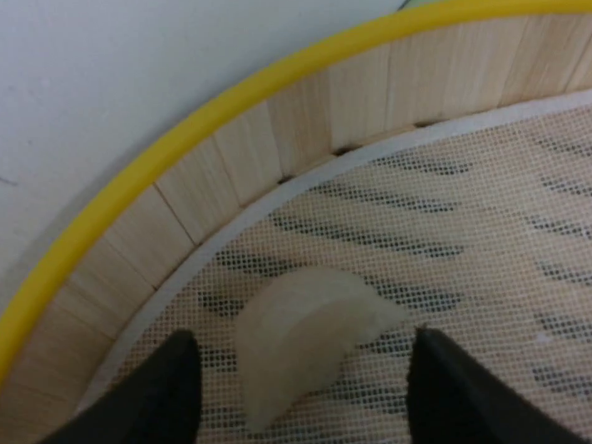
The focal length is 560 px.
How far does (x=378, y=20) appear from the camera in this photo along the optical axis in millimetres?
147

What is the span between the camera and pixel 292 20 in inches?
7.22

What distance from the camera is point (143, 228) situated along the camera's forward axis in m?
0.142

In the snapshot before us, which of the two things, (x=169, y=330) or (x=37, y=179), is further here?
(x=169, y=330)

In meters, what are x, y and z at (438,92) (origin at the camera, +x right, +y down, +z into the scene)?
(0.042, -0.038, 0.166)

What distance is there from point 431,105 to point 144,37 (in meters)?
0.085

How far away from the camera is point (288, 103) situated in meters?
0.151

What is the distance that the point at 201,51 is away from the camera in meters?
0.154

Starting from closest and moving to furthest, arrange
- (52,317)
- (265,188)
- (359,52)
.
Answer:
(52,317) < (359,52) < (265,188)

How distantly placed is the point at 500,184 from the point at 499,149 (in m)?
0.011

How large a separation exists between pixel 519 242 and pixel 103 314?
4.46 inches

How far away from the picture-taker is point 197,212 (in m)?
0.154

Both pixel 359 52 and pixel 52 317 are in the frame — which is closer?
pixel 52 317

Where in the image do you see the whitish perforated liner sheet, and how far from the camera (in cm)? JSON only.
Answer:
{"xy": [514, 247], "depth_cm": 15.9}

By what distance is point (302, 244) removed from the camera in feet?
0.549

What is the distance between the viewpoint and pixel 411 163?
0.175m

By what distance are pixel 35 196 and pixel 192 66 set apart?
5.4 cm

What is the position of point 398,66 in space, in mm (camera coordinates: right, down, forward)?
(28, -42, 156)
